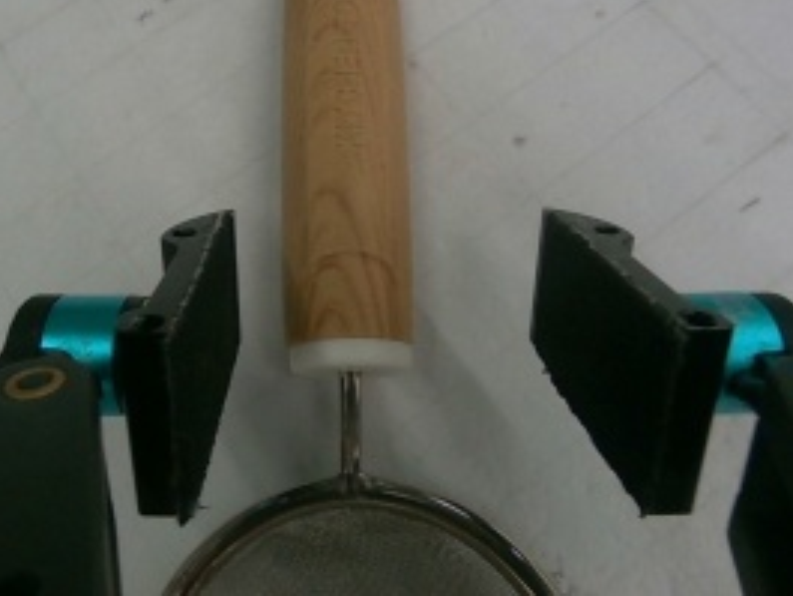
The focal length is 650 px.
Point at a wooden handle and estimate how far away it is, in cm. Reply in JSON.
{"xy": [348, 259], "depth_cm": 10.4}
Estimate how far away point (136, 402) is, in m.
0.066
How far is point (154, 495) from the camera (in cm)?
6.9
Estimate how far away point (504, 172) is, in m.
0.129
